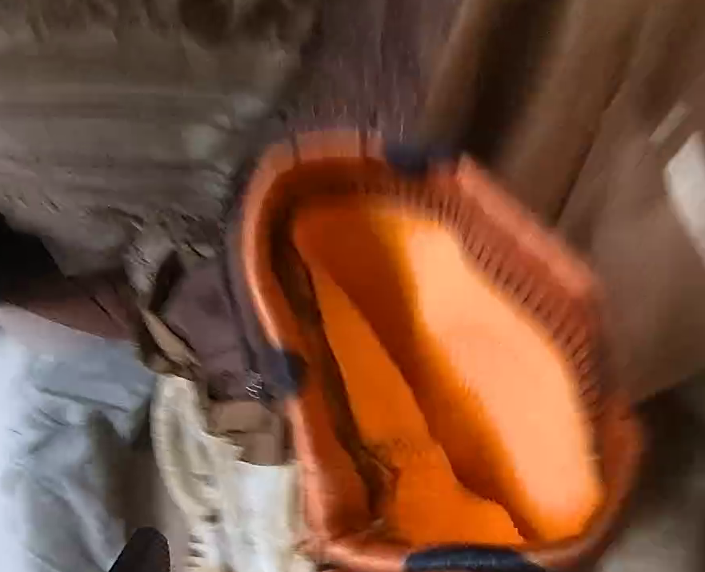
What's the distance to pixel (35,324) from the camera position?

Approximately 54.5cm

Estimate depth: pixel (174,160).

Approximately 30.5cm

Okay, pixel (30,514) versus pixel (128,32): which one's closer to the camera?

Pixel (128,32)

